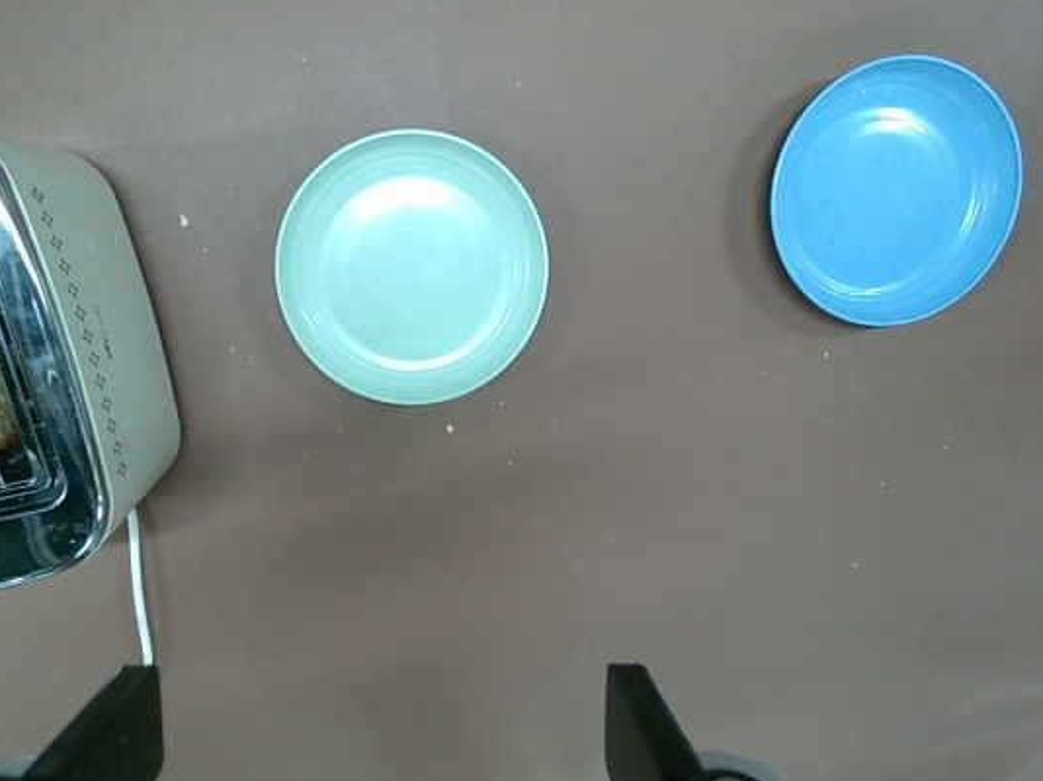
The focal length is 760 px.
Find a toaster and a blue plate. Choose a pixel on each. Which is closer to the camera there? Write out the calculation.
Toaster: pixel (30, 219), depth ≈ 38.7 cm
Blue plate: pixel (899, 170), depth ≈ 57.8 cm
Comparison: 38.7 < 57.8
Answer: toaster
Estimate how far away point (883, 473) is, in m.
0.639
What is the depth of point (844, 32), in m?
0.560
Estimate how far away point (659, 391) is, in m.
0.609
